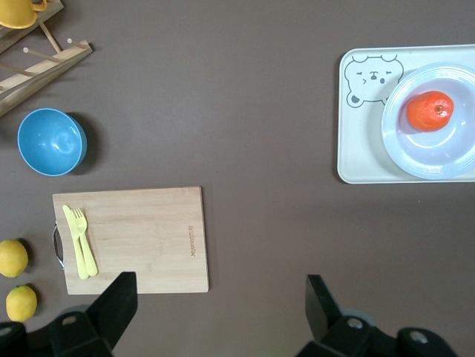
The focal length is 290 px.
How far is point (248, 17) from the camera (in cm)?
56.8
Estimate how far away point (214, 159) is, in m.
0.613
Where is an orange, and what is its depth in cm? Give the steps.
Location: (429, 110)
Edge pixels: (430, 91), (430, 131)
Span in the image = 131 − 91 = 40 px
Actual span ≈ 7.3 cm
Distance = focal length × actual span ÷ span in the image = 290 × 7.3 ÷ 40 = 52.9 cm
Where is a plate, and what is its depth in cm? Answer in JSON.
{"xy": [426, 152], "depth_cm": 58.5}
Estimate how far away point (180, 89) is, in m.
0.595
